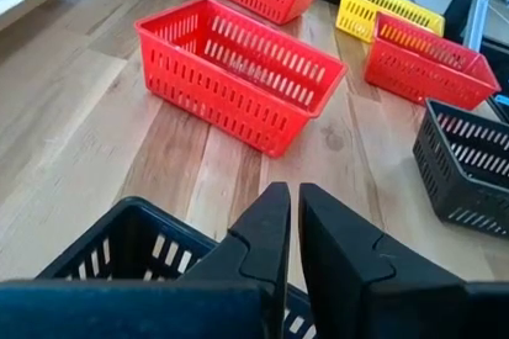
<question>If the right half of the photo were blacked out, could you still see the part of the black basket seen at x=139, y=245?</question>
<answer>Yes.</answer>
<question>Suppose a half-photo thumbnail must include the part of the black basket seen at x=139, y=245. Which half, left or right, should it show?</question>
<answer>Left.</answer>
